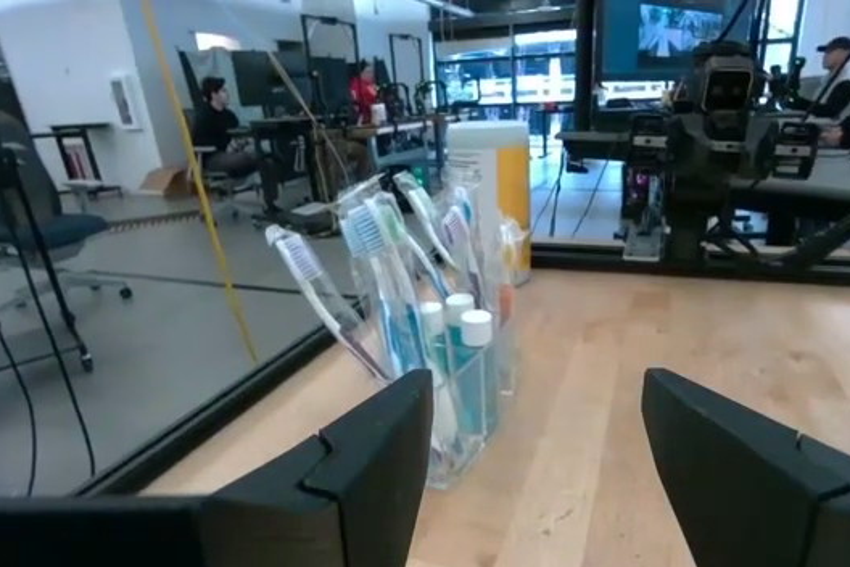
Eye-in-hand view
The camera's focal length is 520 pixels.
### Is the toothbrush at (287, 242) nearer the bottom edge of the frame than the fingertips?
No.

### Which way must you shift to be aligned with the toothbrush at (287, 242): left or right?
Left.

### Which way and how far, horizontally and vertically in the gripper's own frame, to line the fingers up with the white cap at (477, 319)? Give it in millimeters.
18 millimeters to the left, 87 millimeters down.

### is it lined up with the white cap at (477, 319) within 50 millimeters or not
No.

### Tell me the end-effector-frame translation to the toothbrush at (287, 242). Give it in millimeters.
132 millimeters to the left, 22 millimeters down, 211 millimeters forward.

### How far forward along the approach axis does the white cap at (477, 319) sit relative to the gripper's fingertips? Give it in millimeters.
244 millimeters.

